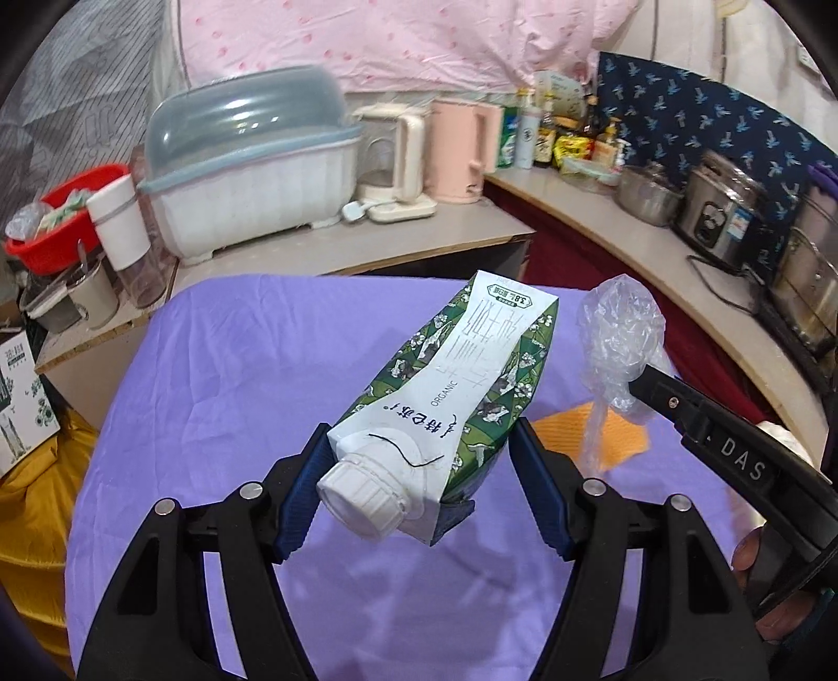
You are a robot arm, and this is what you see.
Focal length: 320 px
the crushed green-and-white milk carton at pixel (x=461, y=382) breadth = 0.054 m.
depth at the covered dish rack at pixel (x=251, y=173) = 0.402 m.
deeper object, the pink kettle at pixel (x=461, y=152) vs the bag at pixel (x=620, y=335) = The pink kettle.
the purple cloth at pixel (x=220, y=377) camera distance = 0.270 m.
